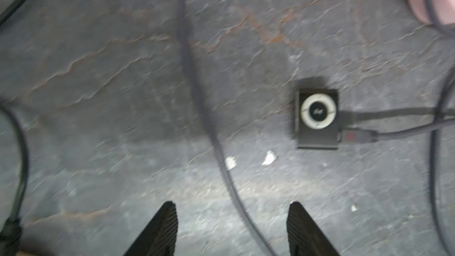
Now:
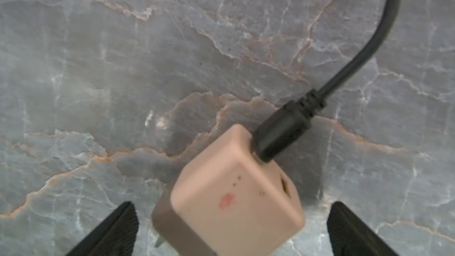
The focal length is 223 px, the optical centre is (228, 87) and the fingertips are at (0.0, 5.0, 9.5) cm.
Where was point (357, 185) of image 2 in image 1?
[99, 239]
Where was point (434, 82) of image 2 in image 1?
[103, 164]
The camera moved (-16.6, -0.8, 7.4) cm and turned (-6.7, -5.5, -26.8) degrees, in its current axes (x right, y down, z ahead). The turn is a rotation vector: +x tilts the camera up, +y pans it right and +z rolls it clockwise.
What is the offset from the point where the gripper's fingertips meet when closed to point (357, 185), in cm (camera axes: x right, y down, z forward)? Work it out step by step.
Match in image 1: (99, 239)
Lens distortion: small
Without the rotation = (99, 239) rotated by (6.7, 5.5, 26.8) degrees = (89, 137)
Parallax in x = 89 - 357 = -268 px
Pixels from centre = 89 - 228 = -139 px
Depth = (focal length × move right - pixels from centre × move ahead) / parallax = (223 × (-16.6) - (-139) × 7.4) / (-268) = (-3701.8 - (-1028.6)) / (-268) = -2673.2 / (-268) = 10.0 cm
Right of the camera ≈ 5.7 cm
Down from the camera ≈ 4.1 cm
From the fingertips = (right, down, depth) - fingertips = (5.7, 4.1, 10.0) - (0.0, 5.0, 9.5) = (5.7, -0.9, 0.5) cm
Between the fingers? no
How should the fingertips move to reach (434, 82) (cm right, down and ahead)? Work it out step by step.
Match in image 1: (103, 164)
Lens distortion: small
Without the rotation = (103, 164) rotated by (6.7, 5.5, 26.8) degrees = (117, 79)
Parallax in x = 117 - 434 = -317 px
Pixels from centre = 117 - 228 = -111 px
Depth = (focal length × move right - pixels from centre × move ahead) / parallax = (223 × (-16.6) - (-111) × 7.4) / (-317) = (-3701.8 - (-821.4)) / (-317) = -2880.4 / (-317) = 9.1 cm
Right of the camera = (x - centre x) × depth / focal length = (434 - 228) × 9.1 / 223 = 8.4 cm
Down from the camera = (y - centre y) × depth / focal length = (82 - 87) × 9.1 / 223 = -0.2 cm
From the fingertips = (right, down, depth) - fingertips = (8.4, -0.2, 9.1) - (0.0, 5.0, 9.5) = (8.4, -5.2, -0.4) cm
Between the fingers? no
